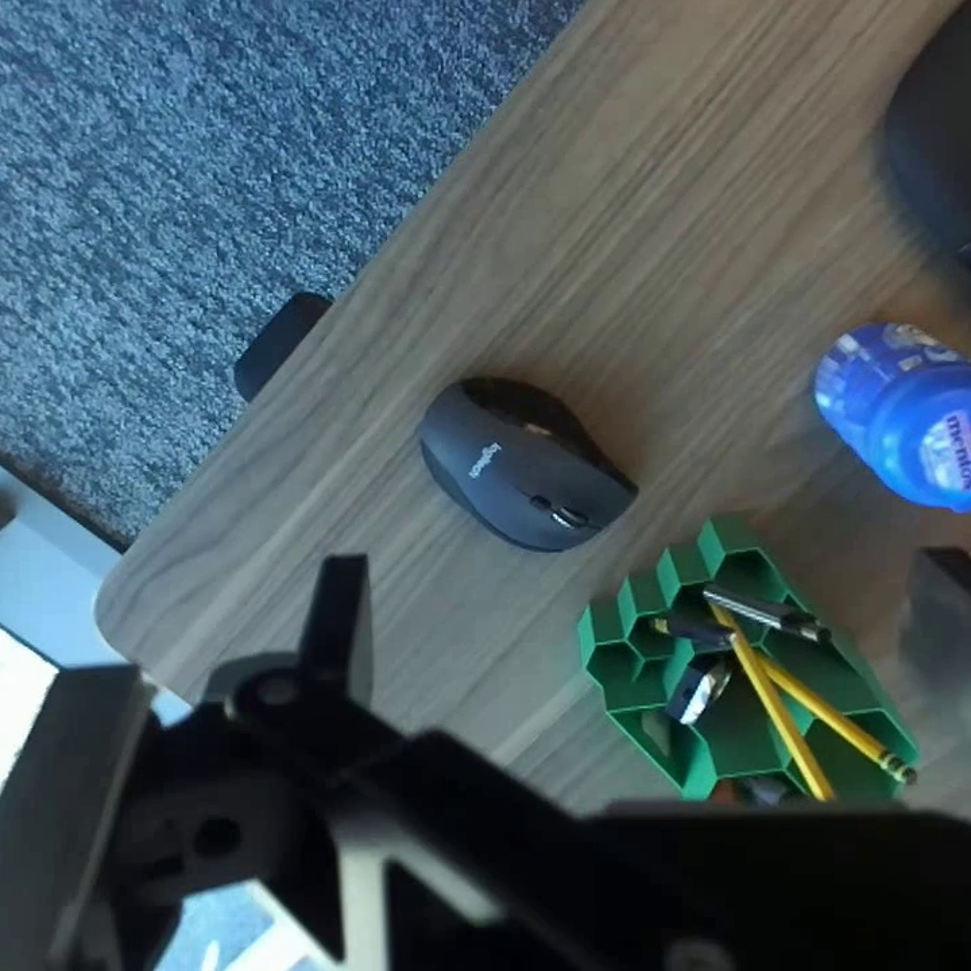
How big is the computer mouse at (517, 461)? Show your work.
Actual size ≈ 9.9 cm
Opposite edges: (446, 390), (592, 535)
Apparent size = √((592 − 446)² + (535 − 390)²) = 206 px
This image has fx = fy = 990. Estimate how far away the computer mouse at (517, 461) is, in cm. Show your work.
Distance from the camera = focal length × actual size ÷ apparent size = 990 × 9.9 ÷ 206 = 47.6 cm
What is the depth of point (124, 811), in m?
0.10
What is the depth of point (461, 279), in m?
0.46
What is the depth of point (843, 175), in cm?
43.0
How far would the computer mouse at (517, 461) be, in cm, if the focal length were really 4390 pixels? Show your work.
Distance from the camera = focal length × actual size ÷ apparent size = 4390 × 9.9 ÷ 206 = 211.0 cm
